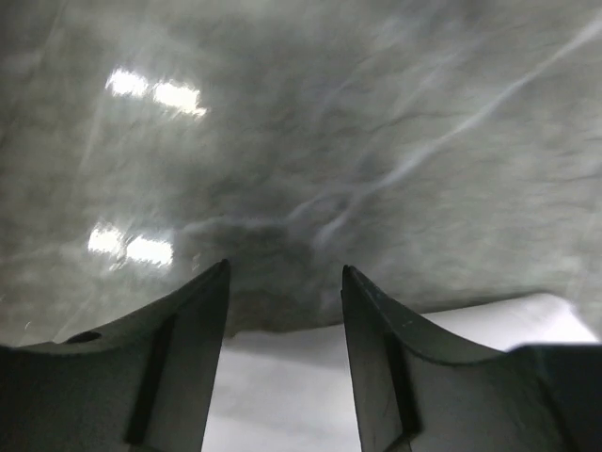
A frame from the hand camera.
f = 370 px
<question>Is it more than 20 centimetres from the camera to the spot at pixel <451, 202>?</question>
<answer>nope</answer>
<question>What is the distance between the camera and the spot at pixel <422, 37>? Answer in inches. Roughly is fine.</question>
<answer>Somewhere near 5 inches.</answer>
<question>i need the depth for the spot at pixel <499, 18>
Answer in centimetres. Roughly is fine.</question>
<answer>Somewhere near 14 centimetres.</answer>
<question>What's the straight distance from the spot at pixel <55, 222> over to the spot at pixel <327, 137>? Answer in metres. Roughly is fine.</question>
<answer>Straight line: 0.11 metres.</answer>
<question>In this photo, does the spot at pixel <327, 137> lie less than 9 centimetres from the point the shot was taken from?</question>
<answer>nope</answer>
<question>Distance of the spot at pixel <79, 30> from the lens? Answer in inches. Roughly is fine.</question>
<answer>About 5 inches.</answer>
